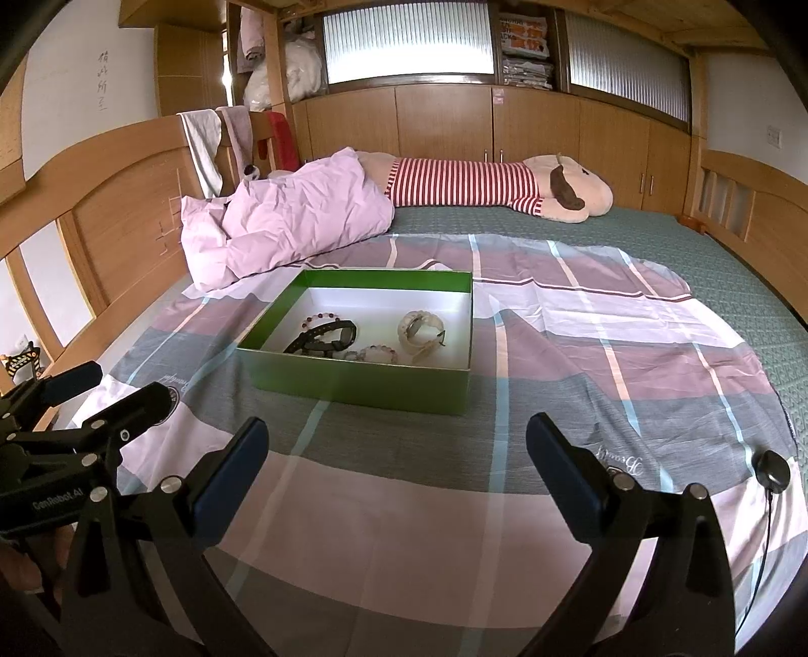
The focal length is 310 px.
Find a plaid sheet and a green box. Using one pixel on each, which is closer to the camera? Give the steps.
Plaid sheet: pixel (380, 532), depth ≈ 22.9 cm
Green box: pixel (352, 293), depth ≈ 49.7 cm
Comparison: 22.9 < 49.7
Closer to the camera: plaid sheet
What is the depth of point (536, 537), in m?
0.207
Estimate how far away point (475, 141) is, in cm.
105.1
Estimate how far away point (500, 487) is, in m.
0.254
